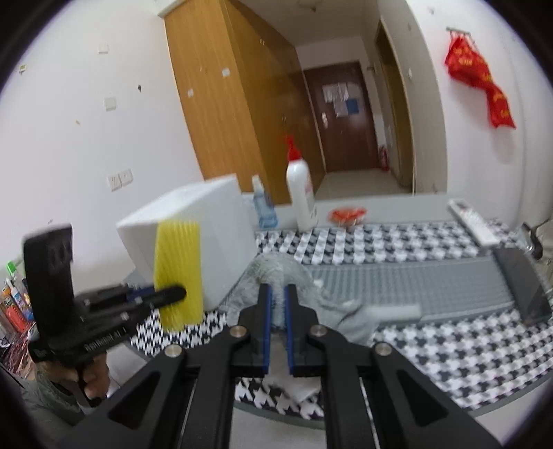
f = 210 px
Question: I'd like the distance from the camera to the box at (224, 236).
Answer: 327 mm

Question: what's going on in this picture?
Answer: a black gripper is held over a crumpled, pale see-through item on a table with a checkered pattern, with bottles and a few other things around and a brown door in the background.

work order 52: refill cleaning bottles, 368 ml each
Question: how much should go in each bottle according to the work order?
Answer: each bottle should get 368 ml.

Question: What's the camera's distance to the small blue bottle at (262, 204)?
Answer: 494 mm

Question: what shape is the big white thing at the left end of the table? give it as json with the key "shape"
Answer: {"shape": "boxy"}

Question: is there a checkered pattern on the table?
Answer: yes, there is

Question: Measure longest side of the item at (300, 193).
Answer: 199 mm

